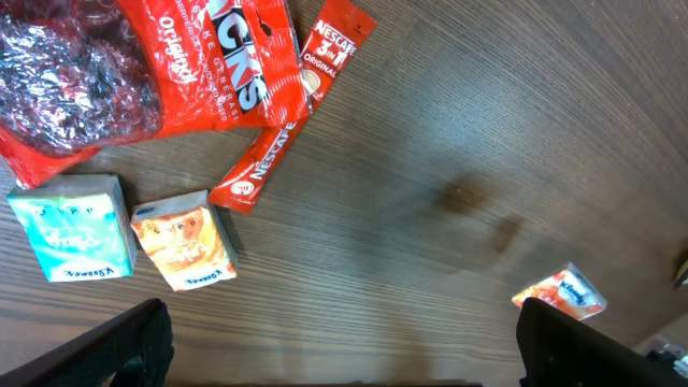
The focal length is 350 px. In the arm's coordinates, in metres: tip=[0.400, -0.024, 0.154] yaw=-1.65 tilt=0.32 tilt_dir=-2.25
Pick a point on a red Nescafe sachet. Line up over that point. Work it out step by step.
Red Nescafe sachet: pixel (290, 108)
Where the gripper would land: (278, 109)
Offset right in the picture ≈ 0.007 m
Offset up in the picture ≈ 0.001 m
Picture right, in the arm's axes = (cos(yaw), sin(yaw)) = (cos(-1.65), sin(-1.65)) = (-0.079, -0.997)
Picture up, in the arm's axes = (-sin(yaw), cos(yaw)) = (0.997, -0.079)
Move = offset right · picture right + offset up · picture up = 0.007 · (-0.079, -0.997) + 0.001 · (0.997, -0.079) = (0.000, -0.007) m
Goal = tip + move = (0.400, -0.024) + (0.000, -0.007) = (0.400, -0.031) m
Distance to move = √(0.000² + (-0.007)²) = 0.007 m
Lined up before moving (within 0.02 m)? 0.007 < 0.02, so yes
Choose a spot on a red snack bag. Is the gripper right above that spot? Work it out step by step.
Red snack bag: pixel (194, 65)
Where the gripper would land: (278, 109)
Offset right in the picture ≈ -0.039 m
Offset up in the picture ≈ 0.035 m
Picture right, in the arm's axes = (cos(yaw), sin(yaw)) = (cos(-1.65), sin(-1.65)) = (-0.079, -0.997)
Picture up, in the arm's axes = (-sin(yaw), cos(yaw)) = (0.997, -0.079)
Move = offset right · picture right + offset up · picture up = -0.039 · (-0.079, -0.997) + 0.035 · (0.997, -0.079) = (0.038, 0.036) m
Goal = tip + move = (0.400, -0.024) + (0.038, 0.036) = (0.438, 0.012) m
Distance to move = √(0.038² + 0.036²) = 0.052 m
Lined up (within 0.02 m)? 0.052 ≥ 0.02, so no
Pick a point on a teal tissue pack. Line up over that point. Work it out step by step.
Teal tissue pack: pixel (73, 228)
Where the gripper would land: (278, 109)
Offset right in the picture ≈ -0.133 m
Offset up in the picture ≈ -0.059 m
Picture right, in the arm's axes = (cos(yaw), sin(yaw)) = (cos(-1.65), sin(-1.65)) = (-0.079, -0.997)
Picture up, in the arm's axes = (-sin(yaw), cos(yaw)) = (0.997, -0.079)
Move = offset right · picture right + offset up · picture up = -0.133 · (-0.079, -0.997) + (-0.059) · (0.997, -0.079) = (-0.048, 0.137) m
Goal = tip + move = (0.400, -0.024) + (-0.048, 0.137) = (0.352, 0.113) m
Distance to move = √((-0.048)² + 0.137²) = 0.145 m
Lined up before moving (within 0.02 m)? 0.145 ≥ 0.02, so no
